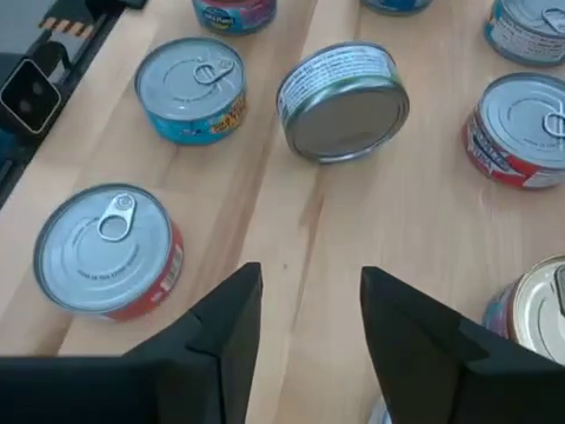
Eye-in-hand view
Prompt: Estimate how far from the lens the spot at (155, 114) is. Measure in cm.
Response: Around 27.9cm.

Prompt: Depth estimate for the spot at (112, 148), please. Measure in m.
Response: Around 0.304m.

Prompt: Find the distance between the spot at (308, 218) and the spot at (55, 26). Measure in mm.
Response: Around 1825mm.

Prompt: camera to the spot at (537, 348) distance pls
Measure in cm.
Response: Around 19.4cm.

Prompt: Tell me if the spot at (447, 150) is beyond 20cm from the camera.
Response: Yes.

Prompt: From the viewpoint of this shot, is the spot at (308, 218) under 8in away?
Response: No.

